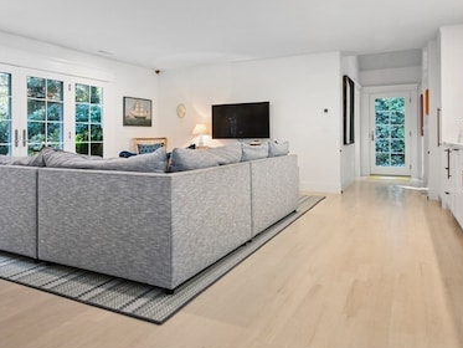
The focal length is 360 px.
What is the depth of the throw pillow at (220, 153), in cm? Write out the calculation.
Edge pixels: (197, 149), (239, 142)
Real size ≈ 35.4 cm
Size in pixels = √((239 − 197)² + (149 − 142)²) = 43 px
Distance from the camera = focal length × real size ÷ size in pixels = 360 × 35.4 ÷ 43 = 296.4 cm
